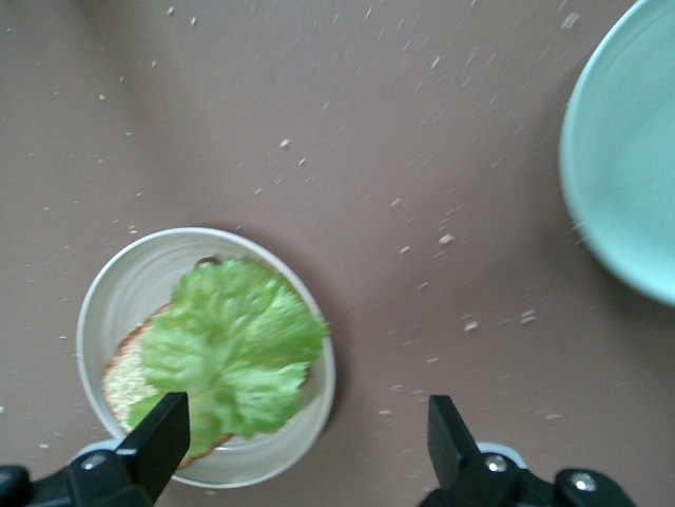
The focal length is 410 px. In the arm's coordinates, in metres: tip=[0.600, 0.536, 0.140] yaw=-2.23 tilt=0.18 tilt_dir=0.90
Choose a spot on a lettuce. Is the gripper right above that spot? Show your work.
Lettuce: at (234, 343)
Going straight down, the gripper lands at: (358, 314)
Error right in the picture ≈ -0.072 m
Error up in the picture ≈ -0.007 m
Picture right, in the arm's axes = (cos(yaw), sin(yaw)) = (cos(-2.23), sin(-2.23)) = (-0.612, -0.790)
Picture up, in the arm's axes = (-sin(yaw), cos(yaw)) = (0.790, -0.612)
Move = error right · picture right + error up · picture up = -0.072 · (-0.612, -0.790) + (-0.007) · (0.790, -0.612) = (0.039, 0.061) m
Goal = tip + move = (0.600, 0.536) + (0.039, 0.061) = (0.639, 0.597) m
Length of the move = √(0.039² + 0.061²) = 0.072 m
Lined up (within 0.02 m)? 0.072 ≥ 0.02, so no
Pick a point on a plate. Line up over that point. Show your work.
Plate: at (104, 290)
Going straight down, the gripper lands at: (358, 314)
Error right in the picture ≈ -0.189 m
Error up in the picture ≈ 0.019 m
Picture right, in the arm's axes = (cos(yaw), sin(yaw)) = (cos(-2.23), sin(-2.23)) = (-0.612, -0.790)
Picture up, in the arm's axes = (-sin(yaw), cos(yaw)) = (0.790, -0.612)
Move = error right · picture right + error up · picture up = -0.189 · (-0.612, -0.790) + 0.019 · (0.790, -0.612) = (0.131, 0.138) m
Goal = tip + move = (0.600, 0.536) + (0.131, 0.138) = (0.731, 0.674) m
Length of the move = √(0.131² + 0.138²) = 0.190 m
Lined up before moving (within 0.02 m)? 0.190 ≥ 0.02, so no
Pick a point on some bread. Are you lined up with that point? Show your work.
Bread: at (123, 387)
Going straight down, the gripper lands at: (358, 314)
Error right in the picture ≈ -0.178 m
Error up in the picture ≈ -0.056 m
Picture right, in the arm's axes = (cos(yaw), sin(yaw)) = (cos(-2.23), sin(-2.23)) = (-0.612, -0.790)
Picture up, in the arm's axes = (-sin(yaw), cos(yaw)) = (0.790, -0.612)
Move = error right · picture right + error up · picture up = -0.178 · (-0.612, -0.790) + (-0.056) · (0.790, -0.612) = (0.065, 0.175) m
Goal = tip + move = (0.600, 0.536) + (0.065, 0.175) = (0.665, 0.711) m
Length of the move = √(0.065² + 0.175²) = 0.187 m
Lined up (within 0.02 m)? 0.187 ≥ 0.02, so no
